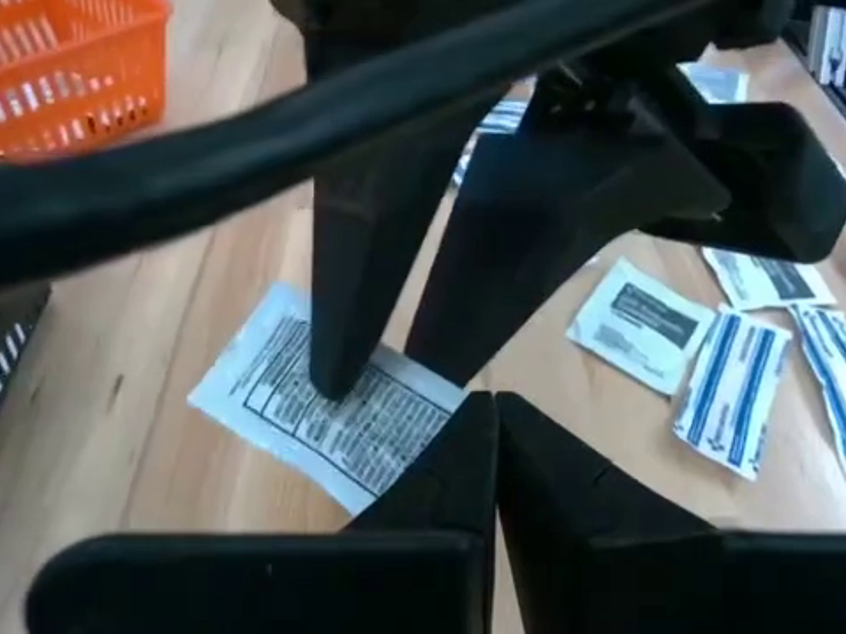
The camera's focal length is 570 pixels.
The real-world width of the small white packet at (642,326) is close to 0.05 m.
